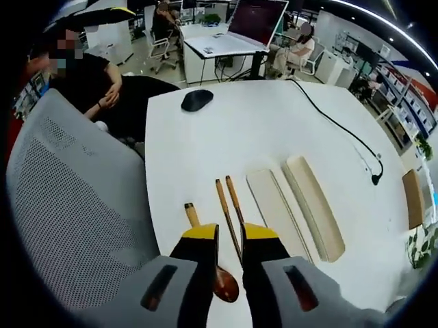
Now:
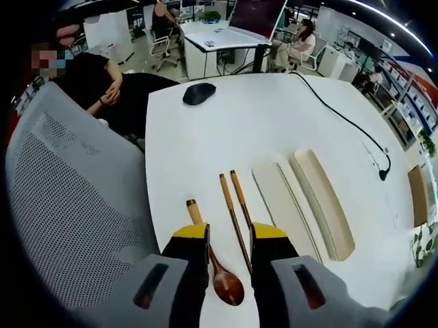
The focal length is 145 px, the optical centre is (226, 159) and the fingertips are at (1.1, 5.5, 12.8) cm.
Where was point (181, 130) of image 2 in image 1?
[179, 136]
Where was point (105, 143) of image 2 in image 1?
[103, 147]
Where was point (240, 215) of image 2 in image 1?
[235, 218]
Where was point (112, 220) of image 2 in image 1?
[111, 222]
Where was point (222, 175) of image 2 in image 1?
[217, 181]
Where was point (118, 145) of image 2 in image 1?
[118, 150]
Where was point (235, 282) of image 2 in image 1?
[230, 280]
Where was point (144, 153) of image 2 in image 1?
[144, 157]
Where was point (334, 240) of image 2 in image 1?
[324, 242]
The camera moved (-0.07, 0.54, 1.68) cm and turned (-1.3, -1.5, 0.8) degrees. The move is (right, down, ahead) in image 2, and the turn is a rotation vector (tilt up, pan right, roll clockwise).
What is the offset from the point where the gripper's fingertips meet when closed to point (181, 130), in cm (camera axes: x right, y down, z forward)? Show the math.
Match in image 1: (179, 136)
Lens distortion: small
With the camera's turn undone = (179, 136) rotated by (1.3, 1.5, -0.8) degrees = (183, 133)
Disparity in y = 133 − 130 = 3 px, too small to triangulate
Depth ≈ 30.0 cm
Right of the camera ≈ -9.9 cm
Down from the camera ≈ -6.3 cm
From the fingertips = (right, down, depth) − fingertips = (-9.9, -6.3, 30.0) − (1.1, 5.5, 12.8) = (-11.0, -11.8, 17.2) cm
Between the fingers? no
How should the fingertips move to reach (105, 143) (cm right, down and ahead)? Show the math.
Match in image 1: (103, 147)
Lens distortion: too large to triangulate
Depth ≈ 18.9 cm
Right of the camera ≈ -21.6 cm
Down from the camera ≈ -2.9 cm
From the fingertips = (right, down, depth) − fingertips = (-21.6, -2.9, 18.9) − (1.1, 5.5, 12.8) = (-22.7, -8.4, 6.1) cm
Between the fingers? no
